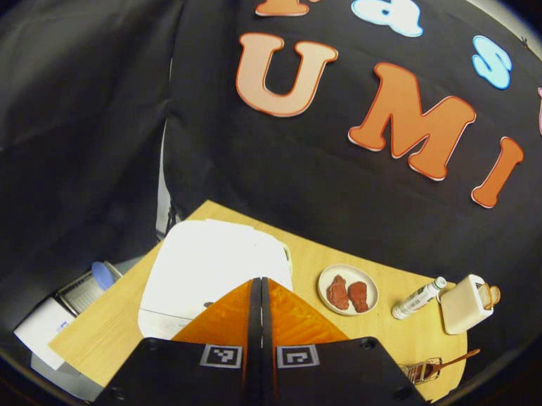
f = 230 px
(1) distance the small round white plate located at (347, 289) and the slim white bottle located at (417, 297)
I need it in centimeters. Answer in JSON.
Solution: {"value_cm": 20.8}
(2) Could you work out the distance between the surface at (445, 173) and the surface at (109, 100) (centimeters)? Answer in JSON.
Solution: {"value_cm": 109.0}
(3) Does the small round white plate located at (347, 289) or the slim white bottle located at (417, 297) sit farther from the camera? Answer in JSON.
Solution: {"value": "small round white plate"}
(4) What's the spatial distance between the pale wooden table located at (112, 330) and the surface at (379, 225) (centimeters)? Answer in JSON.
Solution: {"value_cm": 84.0}
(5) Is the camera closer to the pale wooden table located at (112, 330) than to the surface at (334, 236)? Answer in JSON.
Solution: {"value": true}
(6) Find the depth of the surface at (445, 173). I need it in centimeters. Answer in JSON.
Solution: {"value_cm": 54.4}
